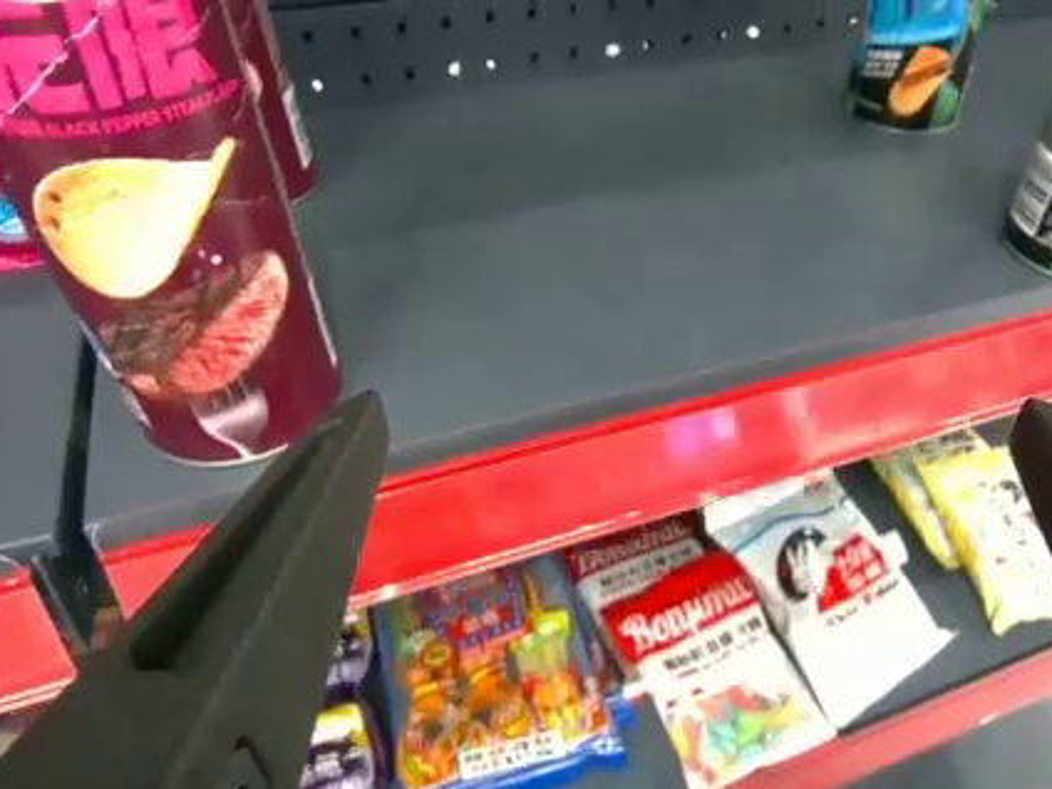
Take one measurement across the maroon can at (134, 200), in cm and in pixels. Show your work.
Physical size ~ 6.2 cm
Endpoints: (44, 250), (264, 129)
Size in the image = sqrt((264 - 44)**2 + (250 - 129)**2) = 251 px
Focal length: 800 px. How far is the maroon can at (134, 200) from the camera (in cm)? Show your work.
Depth = focal length * physical size / size in the image = 800 * 6.2 / 251 = 19.8 cm
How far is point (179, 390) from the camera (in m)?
0.229
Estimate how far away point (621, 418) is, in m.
0.262
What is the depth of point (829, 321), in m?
0.307
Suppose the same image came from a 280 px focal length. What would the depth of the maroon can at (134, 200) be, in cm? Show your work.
Depth = focal length * physical size / size in the image = 280 * 6.2 / 251 = 6.9 cm
